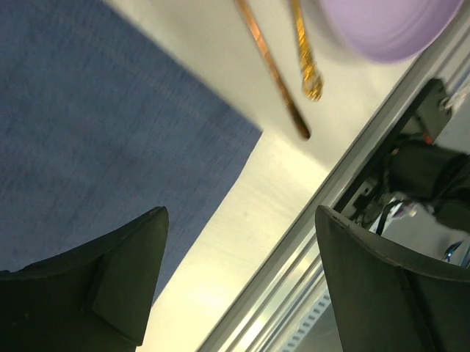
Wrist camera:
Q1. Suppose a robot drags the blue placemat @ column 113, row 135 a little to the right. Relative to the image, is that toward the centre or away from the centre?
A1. toward the centre

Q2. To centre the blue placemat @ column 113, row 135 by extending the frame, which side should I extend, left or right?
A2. left

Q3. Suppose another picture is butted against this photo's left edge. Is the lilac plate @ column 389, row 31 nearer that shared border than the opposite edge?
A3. no

